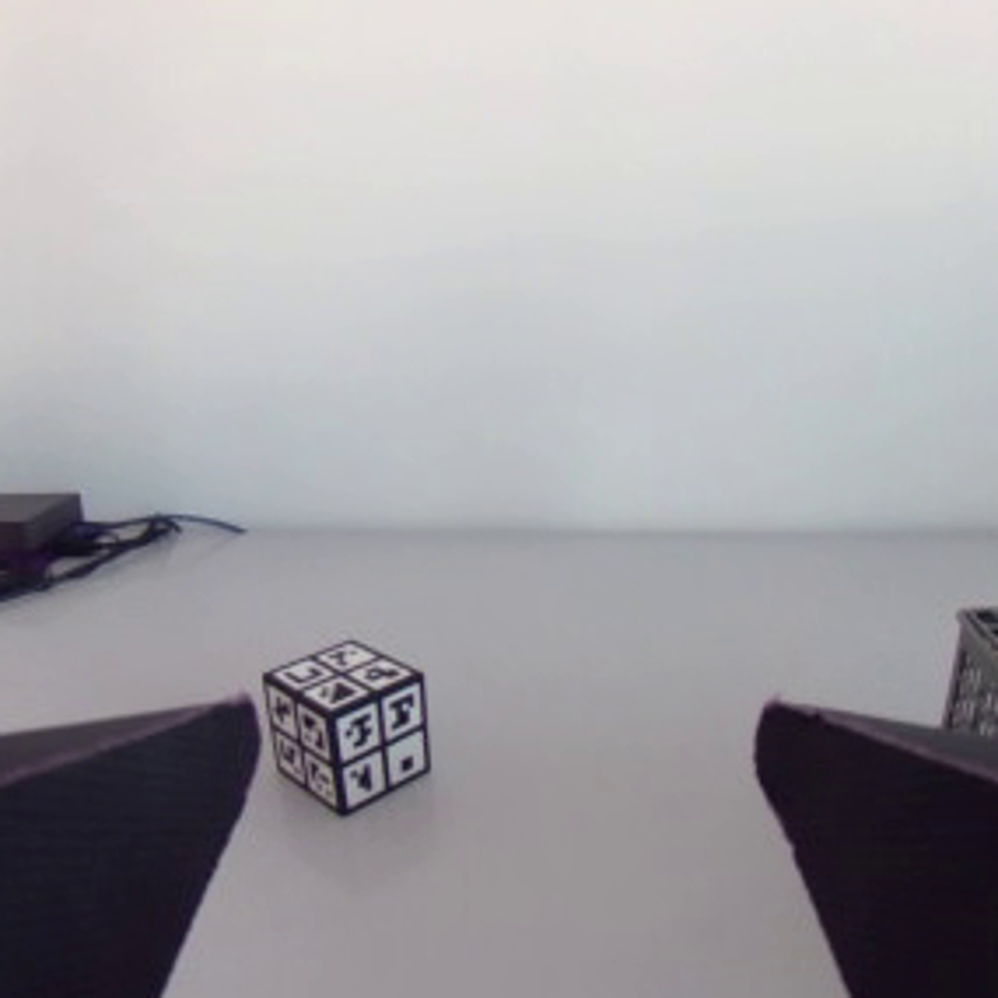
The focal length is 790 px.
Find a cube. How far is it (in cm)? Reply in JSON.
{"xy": [348, 705], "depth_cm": 36.1}
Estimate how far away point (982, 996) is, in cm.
4.3
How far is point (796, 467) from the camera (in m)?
0.79
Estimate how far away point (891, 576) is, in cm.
66.9
